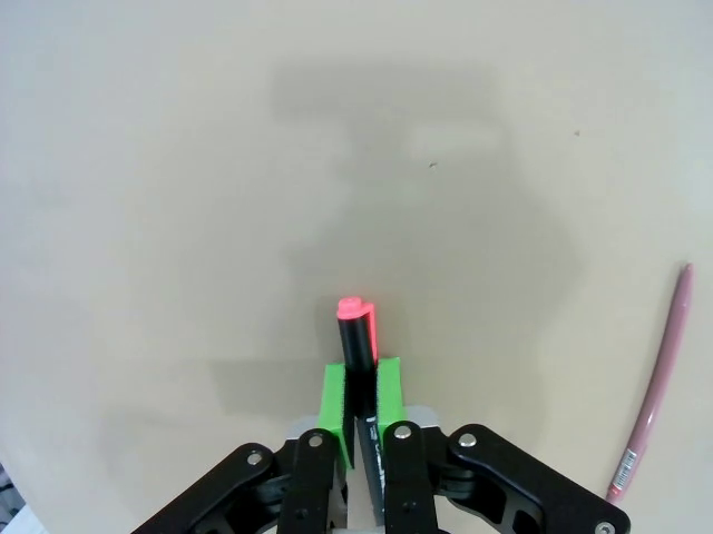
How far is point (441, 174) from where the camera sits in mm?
138

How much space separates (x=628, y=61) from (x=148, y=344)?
24.0 cm

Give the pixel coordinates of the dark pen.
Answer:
[357, 335]

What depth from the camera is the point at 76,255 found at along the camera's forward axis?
158 millimetres

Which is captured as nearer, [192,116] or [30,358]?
[192,116]

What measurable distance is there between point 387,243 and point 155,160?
0.322ft

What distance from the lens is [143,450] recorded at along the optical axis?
186mm

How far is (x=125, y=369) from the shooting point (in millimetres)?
172

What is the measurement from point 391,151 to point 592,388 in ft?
0.44

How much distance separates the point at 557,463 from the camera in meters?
0.17

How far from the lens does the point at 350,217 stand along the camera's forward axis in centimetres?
14.5

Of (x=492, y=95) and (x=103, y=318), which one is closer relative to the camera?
(x=492, y=95)

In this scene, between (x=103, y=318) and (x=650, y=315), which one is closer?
(x=650, y=315)

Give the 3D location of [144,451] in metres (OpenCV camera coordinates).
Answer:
(-0.118, 0.098, 0.186)

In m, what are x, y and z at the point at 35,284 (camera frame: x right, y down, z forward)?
(-0.170, 0.005, 0.165)

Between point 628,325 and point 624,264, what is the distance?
0.093ft

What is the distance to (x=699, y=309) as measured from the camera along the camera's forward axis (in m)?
0.14

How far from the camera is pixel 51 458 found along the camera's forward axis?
202 millimetres
